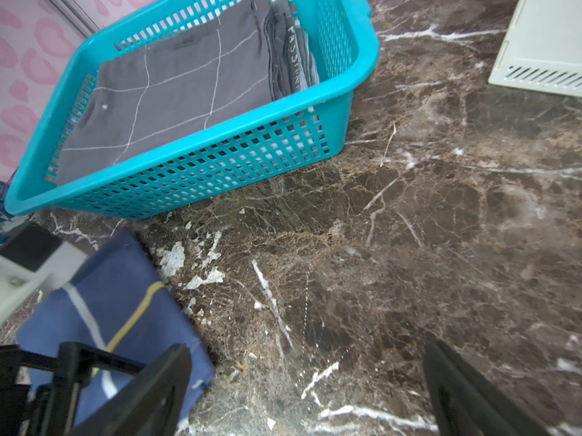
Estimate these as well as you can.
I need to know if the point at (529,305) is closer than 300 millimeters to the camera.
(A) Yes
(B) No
A
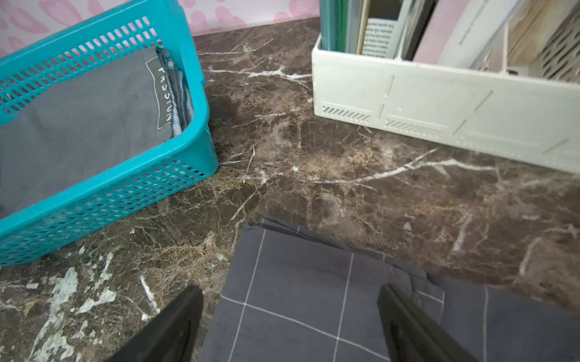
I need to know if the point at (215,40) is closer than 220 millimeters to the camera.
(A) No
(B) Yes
A
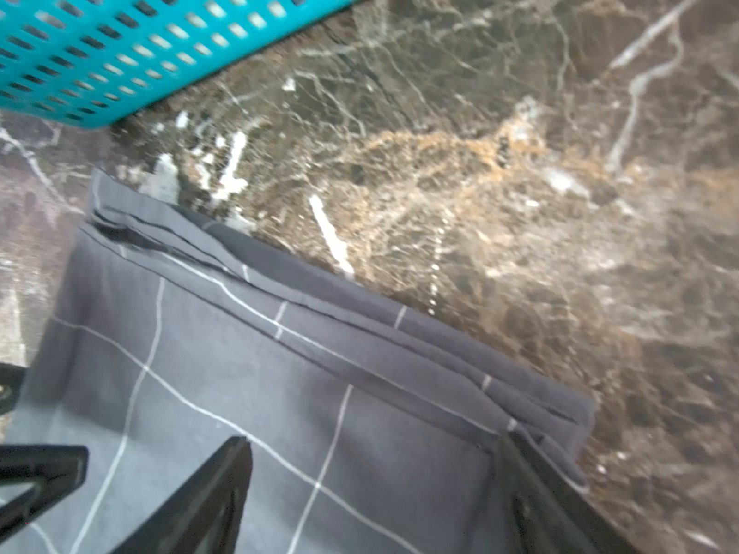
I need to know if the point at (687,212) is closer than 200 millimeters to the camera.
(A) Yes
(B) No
A
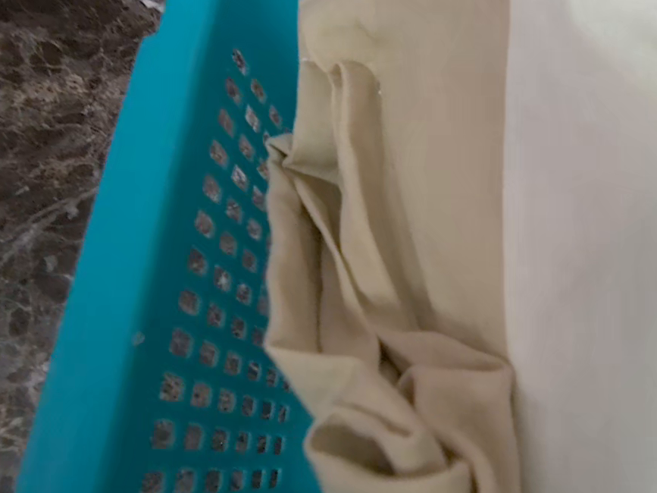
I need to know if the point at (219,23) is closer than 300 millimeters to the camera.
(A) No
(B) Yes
B
